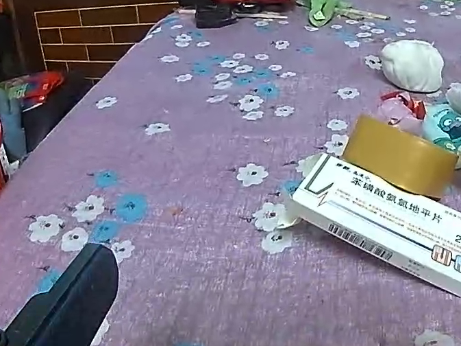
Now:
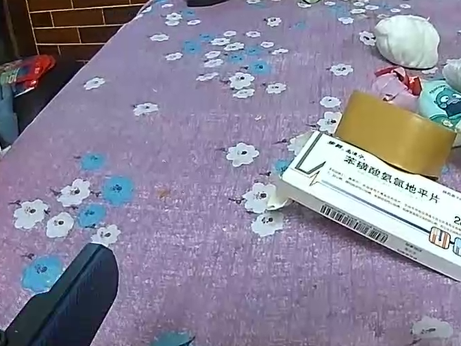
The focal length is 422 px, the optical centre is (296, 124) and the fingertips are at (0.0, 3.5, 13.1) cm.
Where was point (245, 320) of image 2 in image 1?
[255, 333]
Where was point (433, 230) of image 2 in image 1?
[436, 248]
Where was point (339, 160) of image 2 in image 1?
[346, 182]
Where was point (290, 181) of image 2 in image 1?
[299, 201]
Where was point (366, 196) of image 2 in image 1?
[372, 216]
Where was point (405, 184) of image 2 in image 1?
[409, 205]
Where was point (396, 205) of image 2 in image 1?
[400, 224]
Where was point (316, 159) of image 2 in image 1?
[325, 180]
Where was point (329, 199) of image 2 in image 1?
[337, 218]
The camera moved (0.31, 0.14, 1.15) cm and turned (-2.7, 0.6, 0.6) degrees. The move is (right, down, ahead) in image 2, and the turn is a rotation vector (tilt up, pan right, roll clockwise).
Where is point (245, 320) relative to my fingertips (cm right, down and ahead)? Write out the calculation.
In image 1: (255, 333)
Lens distortion: too large to triangulate
Depth ≈ 18.1 cm
Right of the camera ≈ -2.4 cm
Down from the camera ≈ 9.1 cm
From the fingertips = (right, down, depth) - fingertips = (-2.4, 9.1, 18.1) - (0.0, 3.5, 13.1) = (-2.4, 5.6, 5.0) cm
Between the fingers? no
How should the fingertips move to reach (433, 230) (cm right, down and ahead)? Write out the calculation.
In image 1: (436, 248)
Lens distortion: too large to triangulate
Depth ≈ 20.2 cm
Right of the camera ≈ 7.0 cm
Down from the camera ≈ 5.4 cm
From the fingertips = (right, down, depth) - fingertips = (7.0, 5.4, 20.2) - (0.0, 3.5, 13.1) = (7.0, 1.9, 7.1) cm
Between the fingers? no
